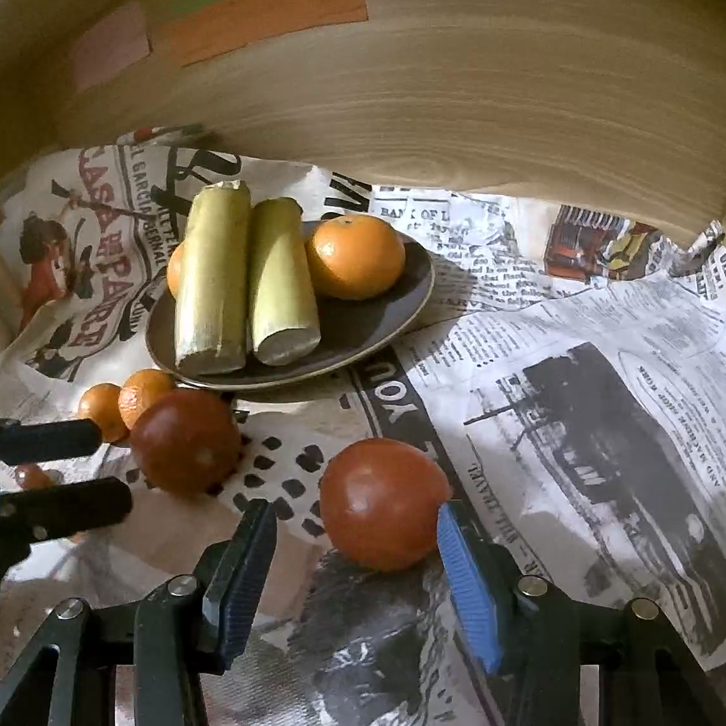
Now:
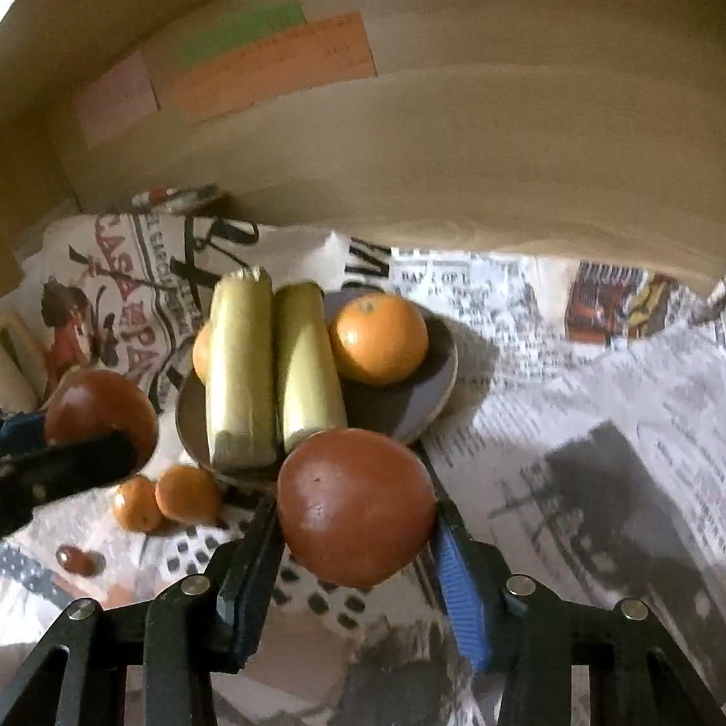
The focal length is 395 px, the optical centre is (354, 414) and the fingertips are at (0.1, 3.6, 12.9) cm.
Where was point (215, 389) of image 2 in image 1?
[186, 293]
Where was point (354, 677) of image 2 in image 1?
[318, 588]
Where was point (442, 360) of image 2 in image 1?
[419, 279]
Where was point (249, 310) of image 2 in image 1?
[226, 216]
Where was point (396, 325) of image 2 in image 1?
[373, 242]
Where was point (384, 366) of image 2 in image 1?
[359, 277]
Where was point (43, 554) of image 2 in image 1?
[2, 477]
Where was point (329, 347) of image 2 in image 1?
[305, 259]
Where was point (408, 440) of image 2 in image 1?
[380, 344]
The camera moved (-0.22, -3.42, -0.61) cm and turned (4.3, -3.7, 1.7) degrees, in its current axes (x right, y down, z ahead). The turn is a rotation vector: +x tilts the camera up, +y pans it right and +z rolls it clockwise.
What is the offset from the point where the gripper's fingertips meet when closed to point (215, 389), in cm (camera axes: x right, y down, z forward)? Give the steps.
Match in image 1: (186, 293)
Lens distortion: too large to triangulate
Depth by eye ≈ 19.8 cm
Right of the camera ≈ -7.3 cm
Down from the camera ≈ -1.3 cm
From the fingertips = (right, down, depth) - fingertips = (-7.3, -1.3, 19.8) - (0.1, 3.6, 12.9) = (-7.4, -4.9, 6.9) cm
Between the fingers? no
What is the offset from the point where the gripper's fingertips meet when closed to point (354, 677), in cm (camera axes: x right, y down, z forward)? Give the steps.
Match in image 1: (318, 588)
Lens distortion: too large to triangulate
Depth by eye ≈ 13.6 cm
Right of the camera ≈ 0.0 cm
Down from the camera ≈ 10.8 cm
From the fingertips = (right, down, depth) - fingertips = (0.0, 10.8, 13.6) - (0.1, 3.6, 12.9) = (-0.1, 7.2, 0.7) cm
Between the fingers? no
